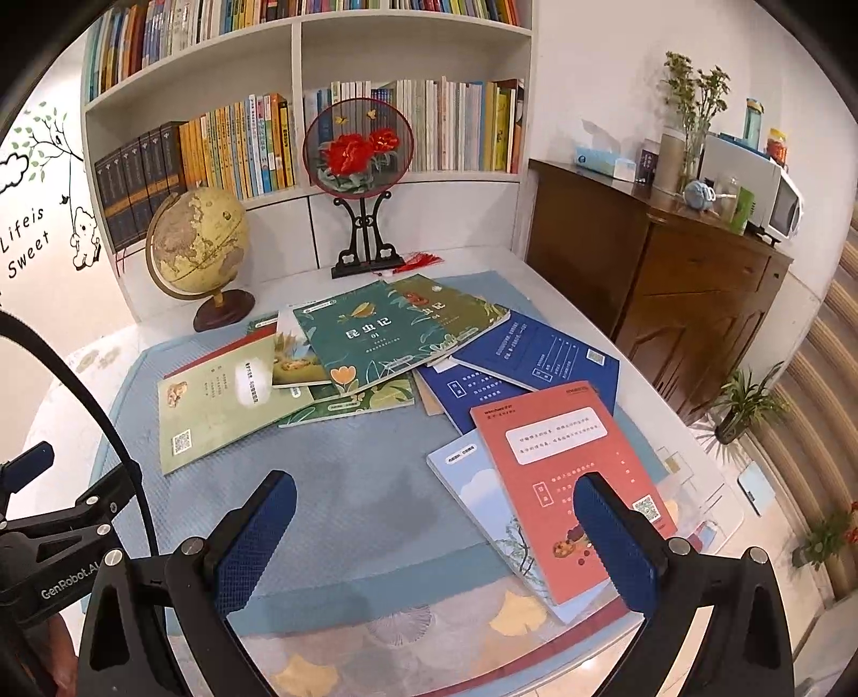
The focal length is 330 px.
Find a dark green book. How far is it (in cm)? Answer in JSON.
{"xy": [368, 335], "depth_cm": 46.1}
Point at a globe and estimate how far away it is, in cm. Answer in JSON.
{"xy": [198, 241], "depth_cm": 38.9}
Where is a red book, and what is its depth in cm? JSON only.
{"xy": [543, 439], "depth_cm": 33.8}
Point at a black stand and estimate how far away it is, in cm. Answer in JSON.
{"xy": [347, 265], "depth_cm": 66.4}
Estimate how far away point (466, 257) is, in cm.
71.2
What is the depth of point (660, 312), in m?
0.568
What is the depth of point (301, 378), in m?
0.395
